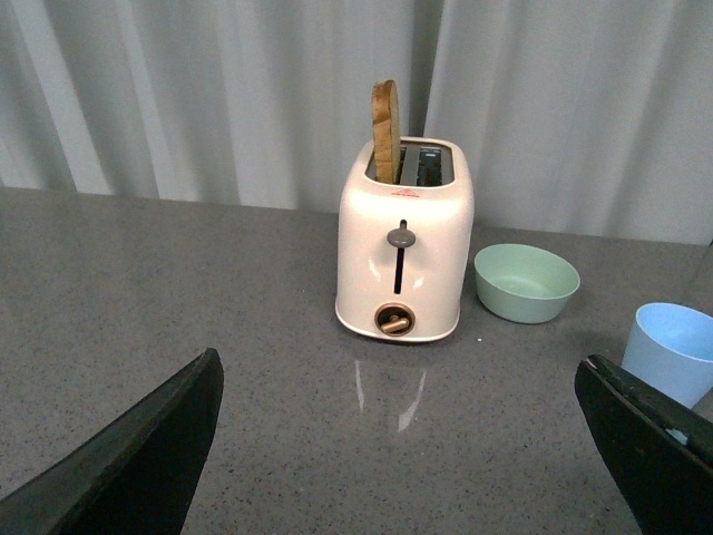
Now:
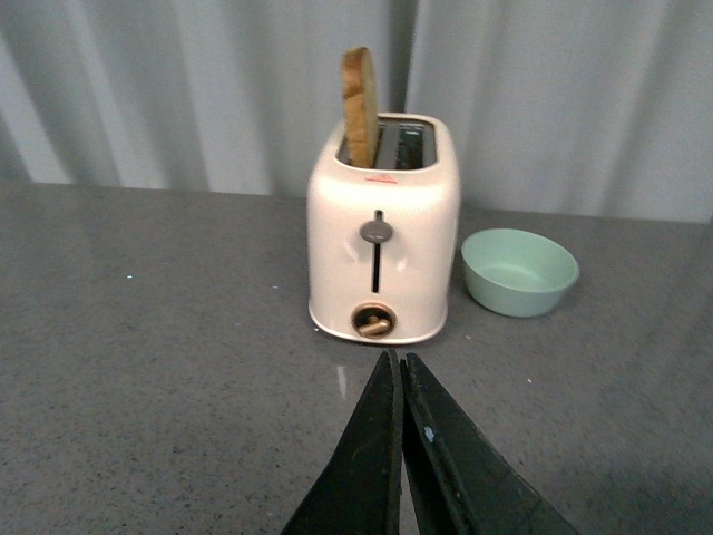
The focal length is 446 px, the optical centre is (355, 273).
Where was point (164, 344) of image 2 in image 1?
[204, 337]
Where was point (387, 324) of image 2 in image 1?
[407, 323]
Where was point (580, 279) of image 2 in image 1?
[583, 291]
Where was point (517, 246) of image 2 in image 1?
[525, 260]
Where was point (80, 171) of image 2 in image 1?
[122, 183]
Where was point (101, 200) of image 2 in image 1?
[141, 209]
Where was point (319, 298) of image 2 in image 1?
[345, 298]
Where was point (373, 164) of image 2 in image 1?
[397, 181]
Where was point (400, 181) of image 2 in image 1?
[422, 195]
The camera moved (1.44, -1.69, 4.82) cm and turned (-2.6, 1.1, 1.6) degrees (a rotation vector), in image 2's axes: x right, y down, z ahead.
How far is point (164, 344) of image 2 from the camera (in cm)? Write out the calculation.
Match in image 1: (204, 337)
Lens distortion: small
Corrected for the turn = (204, 337) rotated by (2.6, -1.1, -1.6) degrees = (197, 321)
Parallax in x = 197 - 164 = 33 px
Pixels from centre = 197 - 355 = -158 px
Depth = (focal length * move right - pixels from centre * move ahead) / parallax = (446 * 1.44 - (-158) * 4.82) / 33 = (642.24 - (-761.56)) / 33 = 1403.8 / 33 = 42.5 cm
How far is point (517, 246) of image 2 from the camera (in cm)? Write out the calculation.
Match in image 1: (525, 260)
Lens distortion: small
Corrected for the turn = (525, 260) rotated by (2.6, -1.1, -1.6) degrees = (515, 235)
Parallax in y = 235 - 246 = -11 px
Pixels from centre = 235 - 273 = -38 px
Depth = (focal length * move down - pixels from centre * move ahead) / parallax = (446 * (-1.69) - (-38) * 4.82) / (-11) = (-753.74 - (-183.16)) / (-11) = -570.58 / (-11) = 51.9 cm
